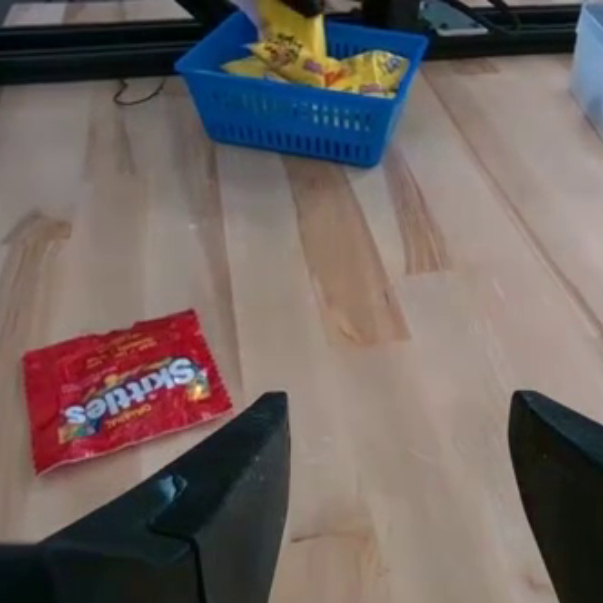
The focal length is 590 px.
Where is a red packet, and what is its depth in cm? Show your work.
Location: (122, 387)
Endpoints: (30, 414), (213, 360)
Size in pixels = √((213 − 30)² + (414 − 360)²) = 191 px
True size ≈ 8.2 cm
Distance = focal length × true size / size in pixels = 590 × 8.2 / 191 = 25.3 cm
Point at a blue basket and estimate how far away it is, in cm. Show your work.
Location: (320, 124)
Endpoints: (176, 68), (404, 102)
Size in pixels = √((404 − 176)² + (102 − 68)²) = 231 px
True size ≈ 15.2 cm
Distance = focal length × true size / size in pixels = 590 × 15.2 / 231 = 38.8 cm
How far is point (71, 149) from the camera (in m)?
0.414
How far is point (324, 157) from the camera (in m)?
0.414
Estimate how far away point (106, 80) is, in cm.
49.0
